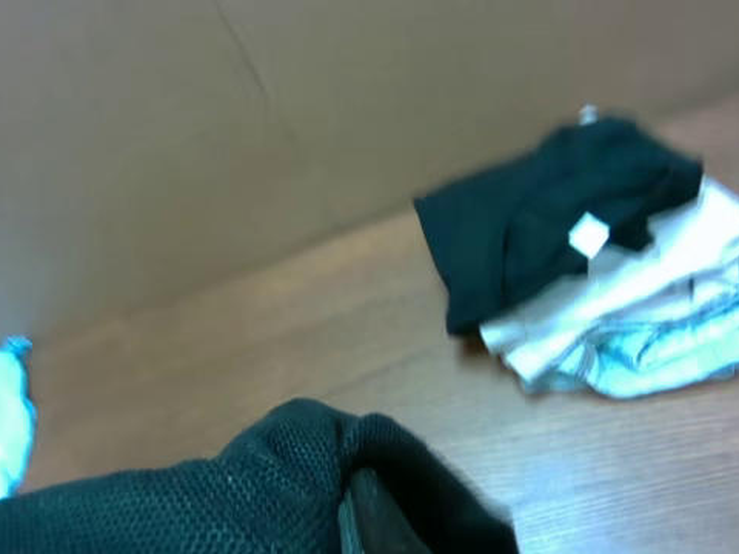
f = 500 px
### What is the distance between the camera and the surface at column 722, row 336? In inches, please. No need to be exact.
19 inches

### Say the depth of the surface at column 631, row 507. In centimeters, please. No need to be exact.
45 centimeters

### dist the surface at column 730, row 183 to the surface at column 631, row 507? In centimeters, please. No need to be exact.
41 centimeters

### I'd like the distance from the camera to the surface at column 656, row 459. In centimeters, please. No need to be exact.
47 centimeters

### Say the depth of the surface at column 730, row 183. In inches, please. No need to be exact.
25 inches

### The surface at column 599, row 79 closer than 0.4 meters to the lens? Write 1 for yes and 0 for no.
0

